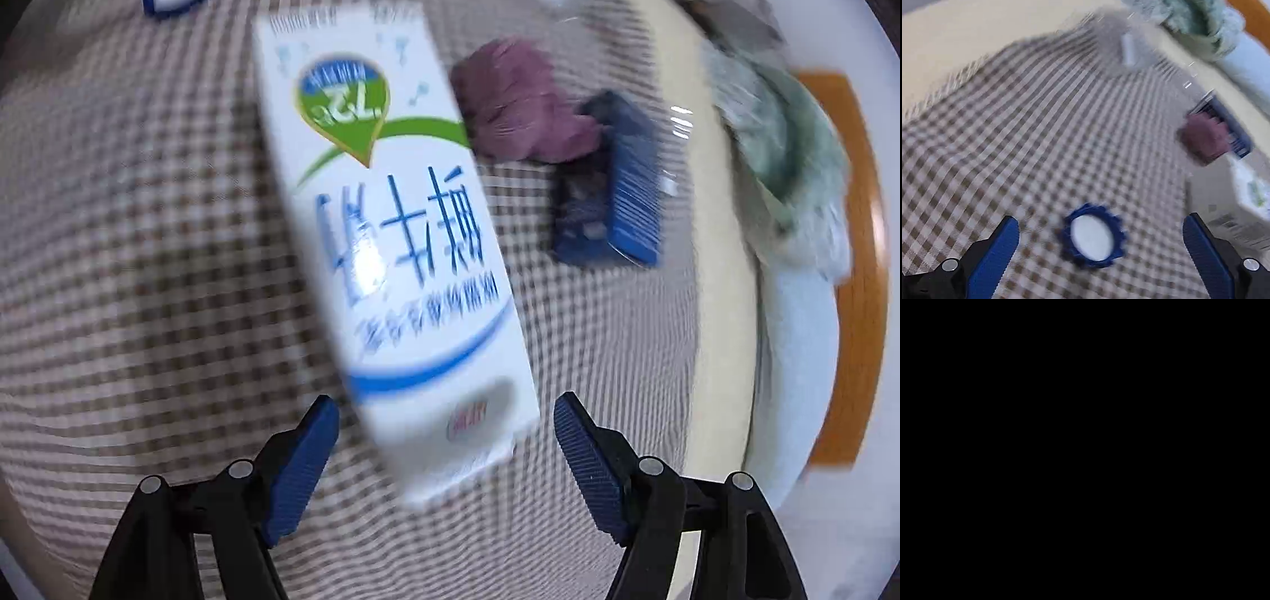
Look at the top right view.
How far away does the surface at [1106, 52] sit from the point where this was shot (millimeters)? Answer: 361 millimeters
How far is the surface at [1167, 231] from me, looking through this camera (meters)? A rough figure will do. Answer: 0.22 meters
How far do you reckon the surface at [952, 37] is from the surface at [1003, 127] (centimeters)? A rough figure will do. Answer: 18 centimeters
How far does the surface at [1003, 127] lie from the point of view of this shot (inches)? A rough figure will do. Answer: 8 inches
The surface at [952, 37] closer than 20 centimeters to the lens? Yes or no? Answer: no
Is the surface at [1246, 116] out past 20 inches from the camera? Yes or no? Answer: yes
